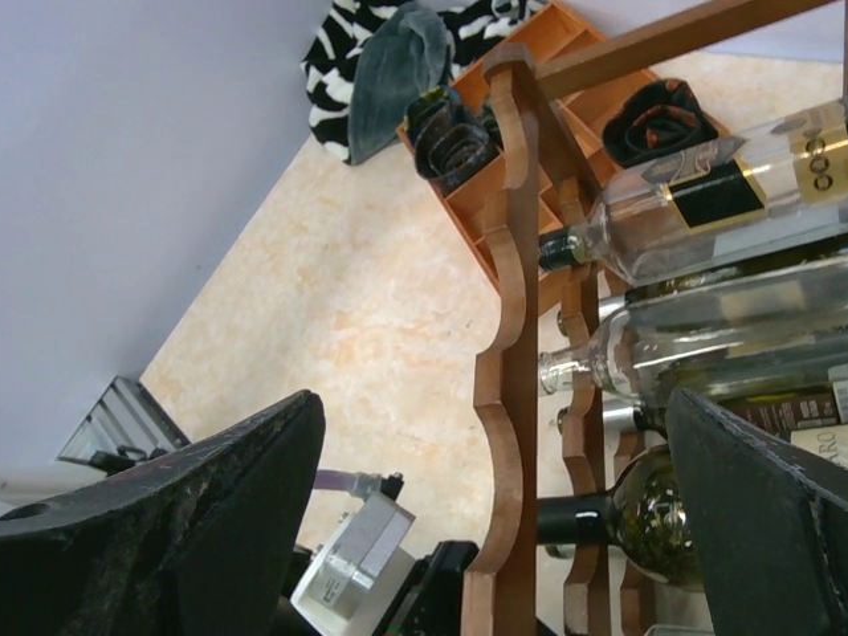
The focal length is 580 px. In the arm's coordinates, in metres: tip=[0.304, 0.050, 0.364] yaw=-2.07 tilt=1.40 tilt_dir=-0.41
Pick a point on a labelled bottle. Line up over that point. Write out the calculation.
Labelled bottle: pixel (824, 172)
Spot straight below the gripper: (648, 518)
Gap right in the picture ≈ 0.121 m
Gap up in the picture ≈ 0.167 m
Picture right, in the arm's axes = (cos(yaw), sin(yaw)) = (cos(-2.07), sin(-2.07)) = (-0.479, -0.878)
Picture up, in the arm's axes = (-sin(yaw), cos(yaw)) = (0.878, -0.479)
Move = gap right · picture right + gap up · picture up = 0.121 · (-0.479, -0.878) + 0.167 · (0.878, -0.479) = (0.089, -0.186) m
Target = tip + move = (0.304, 0.050) + (0.089, -0.186) = (0.393, -0.136) m
Length of the move = √(0.089² + (-0.186)²) = 0.206 m
Lined up before the move (within 0.02 m)? 0.206 ≥ 0.02, so no
